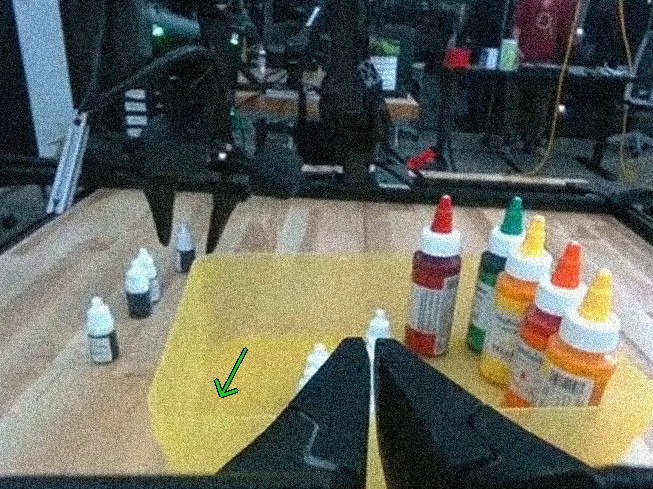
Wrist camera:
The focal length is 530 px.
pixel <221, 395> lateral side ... left
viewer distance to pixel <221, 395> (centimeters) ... 35.0
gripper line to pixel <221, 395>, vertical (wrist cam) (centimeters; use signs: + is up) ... -14.1
